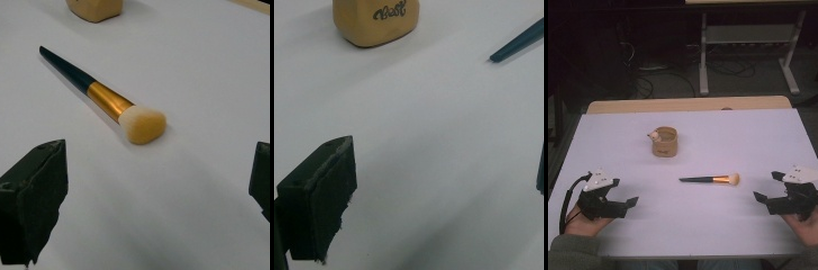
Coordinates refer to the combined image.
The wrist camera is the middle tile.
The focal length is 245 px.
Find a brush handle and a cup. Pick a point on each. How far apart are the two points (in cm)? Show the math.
Brush handle: pixel (535, 30), depth ≈ 24.3 cm
Cup: pixel (375, 20), depth ≈ 21.6 cm
Gap across the image ≈ 15.4 cm
Depth gap = 24.3 - 21.6 = 2.7 cm
Total distance = √(gap across the image² + depth gap²) = √(15.4² + 2.7²) = 15.6 cm
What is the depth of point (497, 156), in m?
0.18
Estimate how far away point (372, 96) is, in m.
0.20
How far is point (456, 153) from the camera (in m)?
0.18
